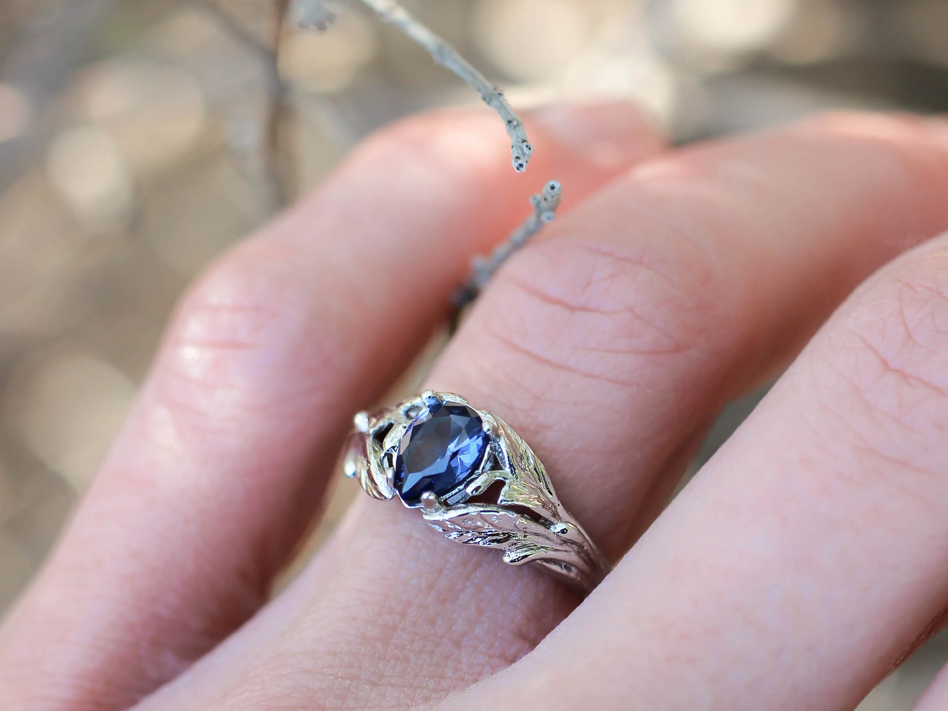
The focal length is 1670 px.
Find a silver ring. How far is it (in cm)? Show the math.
Position in the image: (473, 484)
Edge pixels: (358, 415), (608, 568)
Apparent span = sqrt((608 - 358)^2 + (568 - 415)^2) = 293 px
Actual span: about 1.9 cm
Distance from the camera = focal length * actual span / apparent span = 1670 * 1.9 / 293 = 10.8 cm
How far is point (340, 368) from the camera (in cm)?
12.5
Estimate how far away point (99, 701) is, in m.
0.121
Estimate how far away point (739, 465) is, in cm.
10.3
